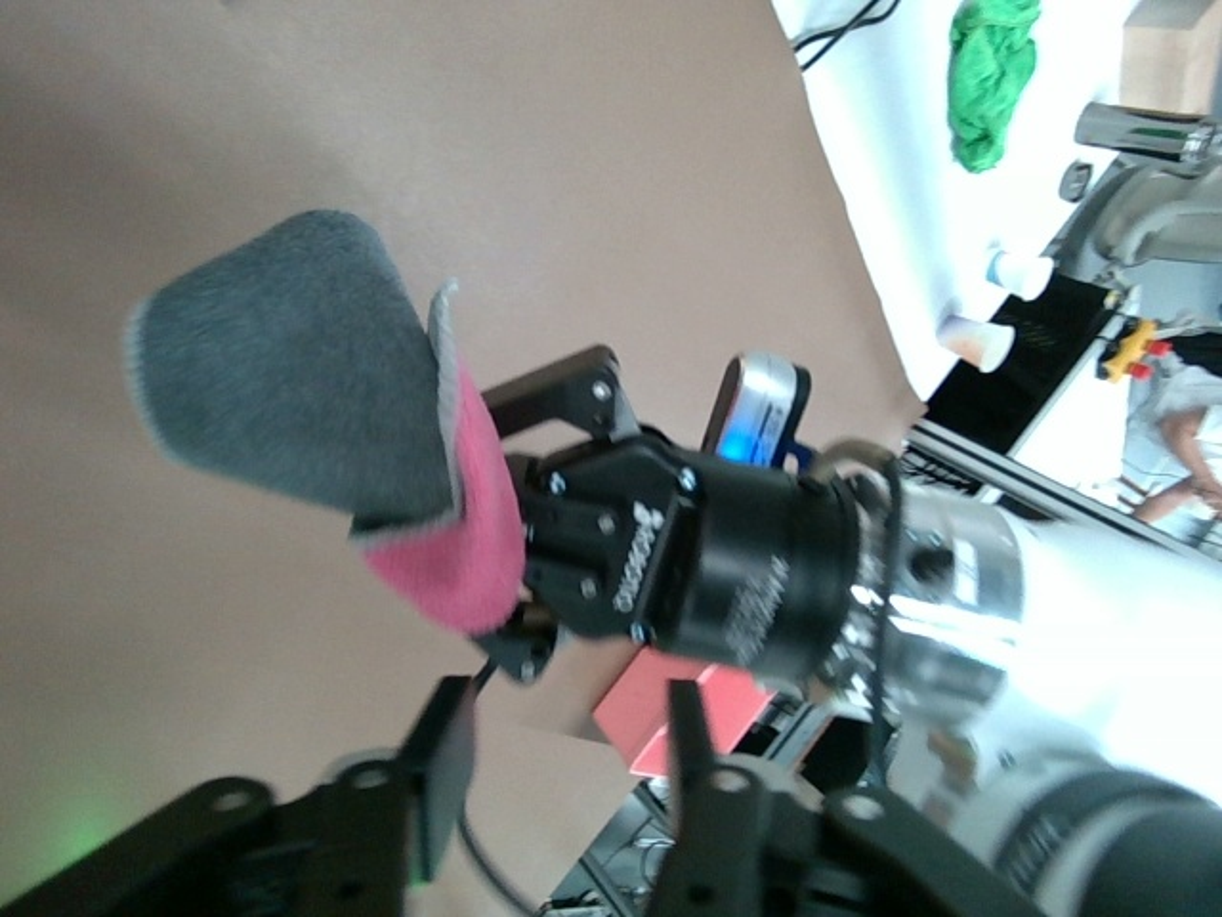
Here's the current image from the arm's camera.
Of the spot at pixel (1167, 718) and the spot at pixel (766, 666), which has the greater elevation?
spot at pixel (1167, 718)
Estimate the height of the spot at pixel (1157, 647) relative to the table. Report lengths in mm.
504
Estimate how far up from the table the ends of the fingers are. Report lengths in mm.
435
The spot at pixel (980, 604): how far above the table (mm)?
462
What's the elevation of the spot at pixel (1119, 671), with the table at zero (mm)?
500
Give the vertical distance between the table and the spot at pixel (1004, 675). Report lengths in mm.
477
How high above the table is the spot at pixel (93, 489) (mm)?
0
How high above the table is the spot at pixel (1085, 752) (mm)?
505
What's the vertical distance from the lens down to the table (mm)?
516
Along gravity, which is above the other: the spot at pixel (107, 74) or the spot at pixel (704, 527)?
spot at pixel (704, 527)
